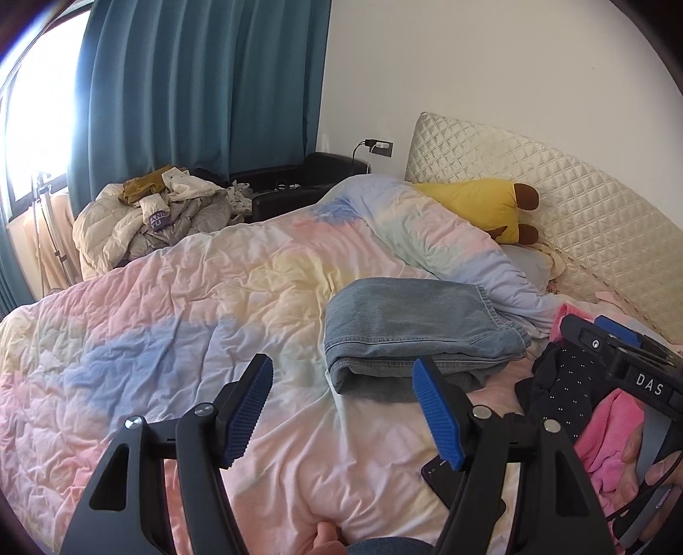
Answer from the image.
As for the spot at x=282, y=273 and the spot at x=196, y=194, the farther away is the spot at x=196, y=194.
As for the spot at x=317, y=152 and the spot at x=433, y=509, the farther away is the spot at x=317, y=152.
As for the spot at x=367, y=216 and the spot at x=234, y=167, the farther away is the spot at x=234, y=167.
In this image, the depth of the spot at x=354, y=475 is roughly 273 mm.
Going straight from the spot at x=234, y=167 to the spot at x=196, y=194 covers 592 mm.
